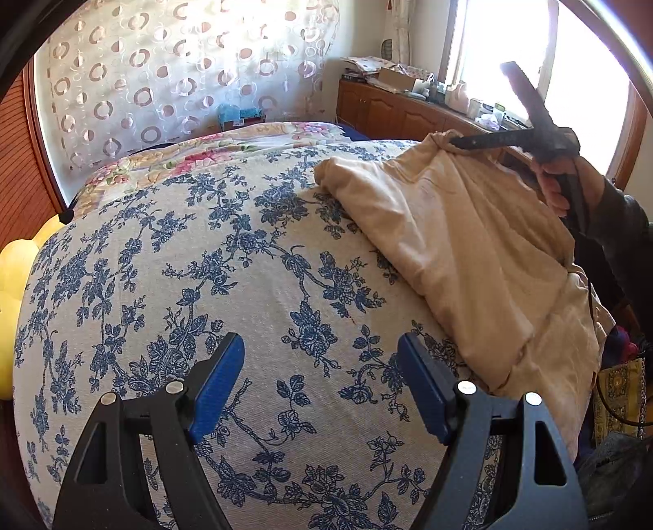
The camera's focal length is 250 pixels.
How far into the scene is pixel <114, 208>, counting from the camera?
Roughly 8.3 inches.
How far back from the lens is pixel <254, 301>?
Roughly 6.2 inches.
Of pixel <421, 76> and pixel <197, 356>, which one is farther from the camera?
Pixel <421, 76>.
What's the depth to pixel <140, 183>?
Roughly 29.6 inches.
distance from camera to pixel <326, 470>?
Roughly 3.8 inches.
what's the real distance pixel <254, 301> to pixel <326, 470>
Roughly 4.3 inches.
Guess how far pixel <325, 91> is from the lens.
Roughly 67.0 inches.
